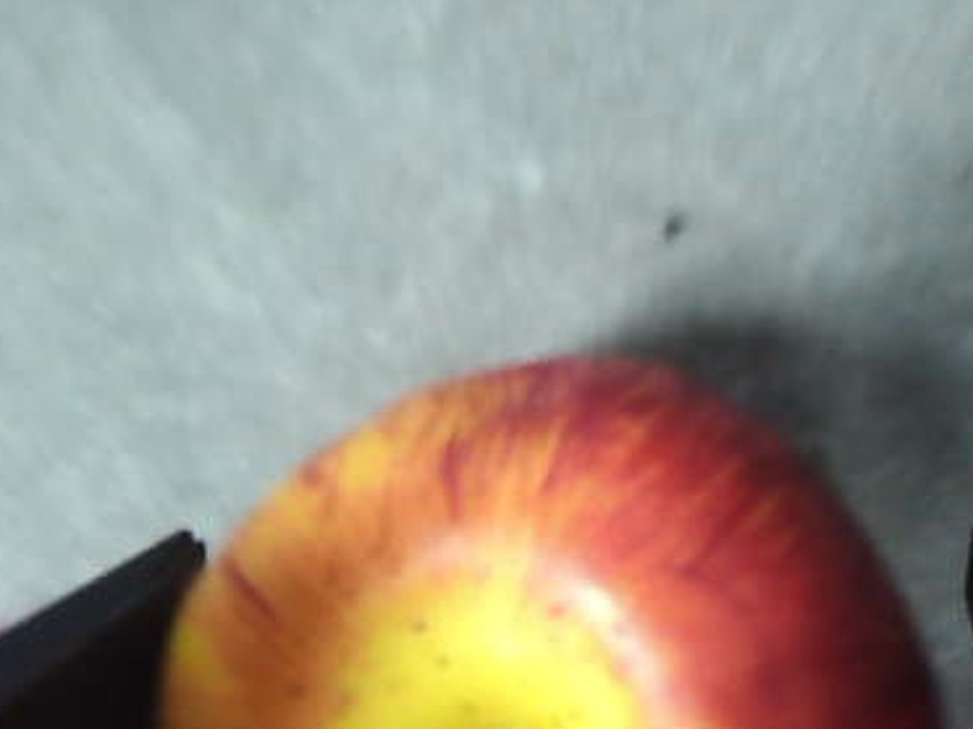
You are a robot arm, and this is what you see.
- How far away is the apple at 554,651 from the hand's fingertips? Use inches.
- I'd put it at 1.2 inches.
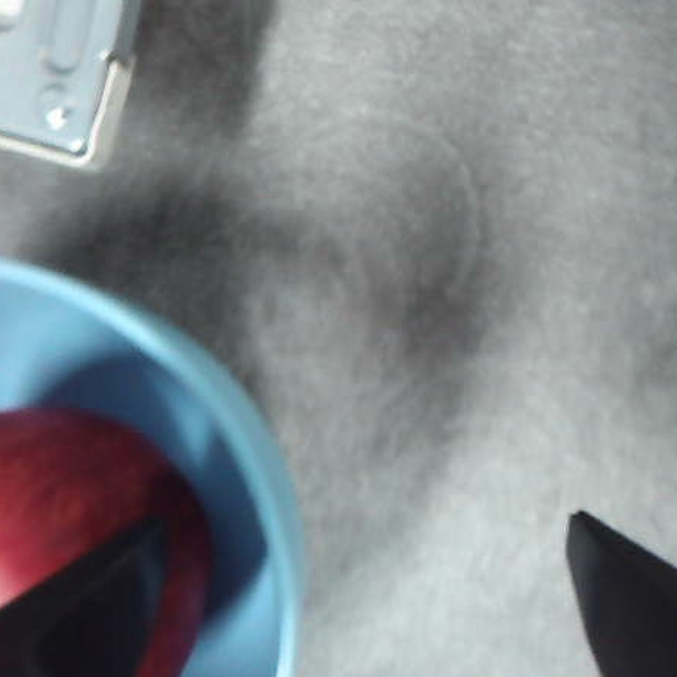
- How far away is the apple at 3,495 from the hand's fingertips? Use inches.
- I'd put it at 2.4 inches.
